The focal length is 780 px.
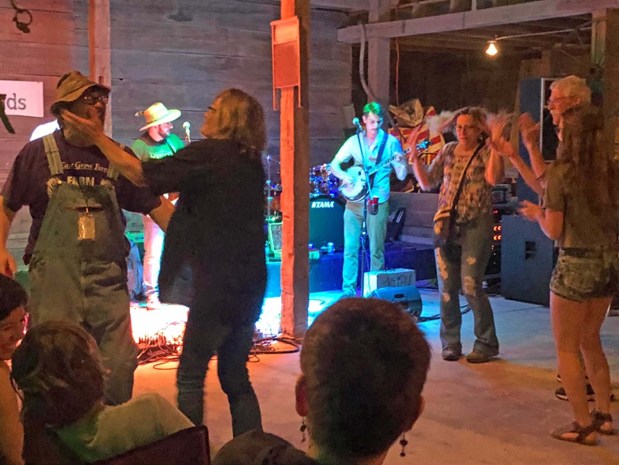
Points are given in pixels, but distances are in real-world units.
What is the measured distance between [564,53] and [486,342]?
8.27 m

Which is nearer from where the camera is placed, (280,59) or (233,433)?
(233,433)

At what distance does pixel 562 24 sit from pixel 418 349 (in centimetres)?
926

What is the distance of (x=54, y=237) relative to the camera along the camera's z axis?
116 inches

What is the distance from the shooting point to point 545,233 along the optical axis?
367 centimetres

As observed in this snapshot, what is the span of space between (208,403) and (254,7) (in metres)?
5.44

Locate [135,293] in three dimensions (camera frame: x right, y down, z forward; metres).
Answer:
(-1.62, 0.57, 7.24)

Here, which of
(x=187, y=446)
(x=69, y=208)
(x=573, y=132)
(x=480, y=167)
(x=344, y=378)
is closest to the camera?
(x=344, y=378)

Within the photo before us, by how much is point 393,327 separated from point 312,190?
23.3 ft

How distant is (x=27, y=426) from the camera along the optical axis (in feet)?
5.47

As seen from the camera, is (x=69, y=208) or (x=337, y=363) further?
(x=69, y=208)

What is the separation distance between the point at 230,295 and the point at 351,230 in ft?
14.5

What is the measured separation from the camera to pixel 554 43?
11.4m

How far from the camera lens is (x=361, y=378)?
1.25m

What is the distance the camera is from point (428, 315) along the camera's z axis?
6.68 m

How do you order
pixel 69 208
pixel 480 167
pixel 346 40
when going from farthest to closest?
pixel 346 40 > pixel 480 167 > pixel 69 208

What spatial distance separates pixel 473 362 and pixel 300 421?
1623 mm

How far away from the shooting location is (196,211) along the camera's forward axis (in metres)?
2.97

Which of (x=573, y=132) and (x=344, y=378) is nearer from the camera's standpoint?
(x=344, y=378)

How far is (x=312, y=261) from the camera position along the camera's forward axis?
751 cm

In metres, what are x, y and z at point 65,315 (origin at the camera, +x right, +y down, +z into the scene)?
(-0.92, 0.31, 2.95)

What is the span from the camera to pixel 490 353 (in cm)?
519

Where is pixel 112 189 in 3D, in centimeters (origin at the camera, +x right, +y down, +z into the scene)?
(-77, -17, 304)
